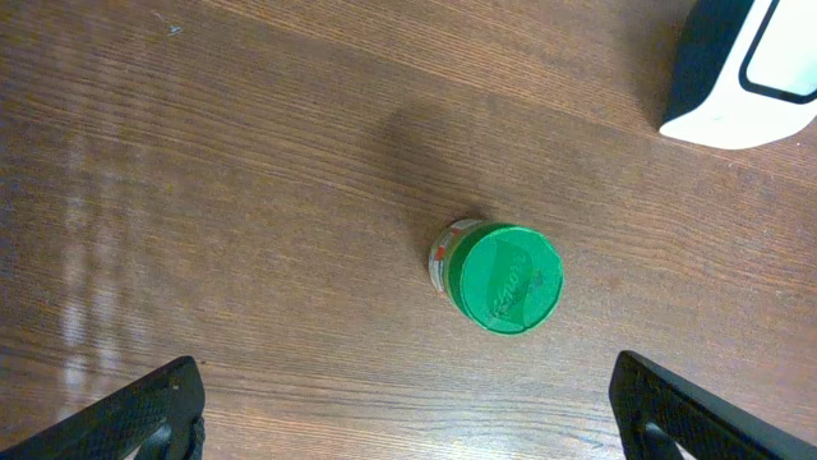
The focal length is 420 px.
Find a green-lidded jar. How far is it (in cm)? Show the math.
Pixel: (504, 275)
Edges: (459, 310), (538, 231)
Apparent size = √((538 − 459)² + (310 − 231)²) = 112 px
Actual size ≈ 6.5 cm
Depth = focal length × actual size / apparent size = 420 × 6.5 / 112 = 24.4 cm
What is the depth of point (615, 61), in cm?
33.8
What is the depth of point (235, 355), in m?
0.300
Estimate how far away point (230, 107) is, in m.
0.288
